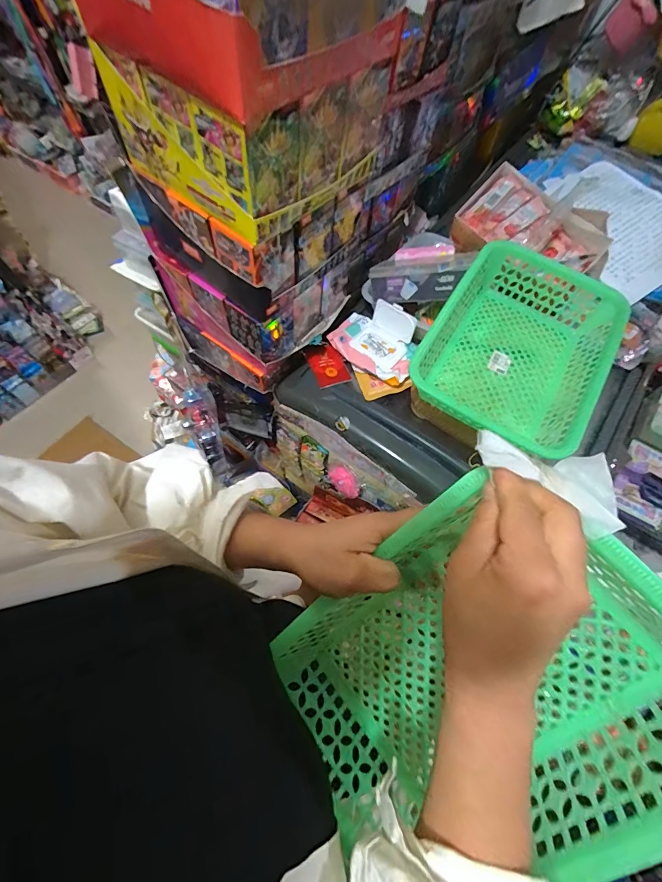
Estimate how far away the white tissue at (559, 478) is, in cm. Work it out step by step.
Endpoints: (480, 430), (623, 529)
Physical size ≈ 10.8 cm
Size in pixels = √((623 − 480)² + (529 − 430)²) = 174 px
Focal length ≈ 380 px
Distance from the camera = focal length × physical size / size in pixels = 380 × 10.8 / 174 = 23.6 cm
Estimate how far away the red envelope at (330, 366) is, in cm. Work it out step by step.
Endpoints: (317, 345), (337, 384)
Physical size ≈ 8.2 cm
Size in pixels = √((337 − 317)² + (384 − 345)²) = 44 px
Distance from the camera = focal length × physical size / size in pixels = 380 × 8.2 / 44 = 70.8 cm
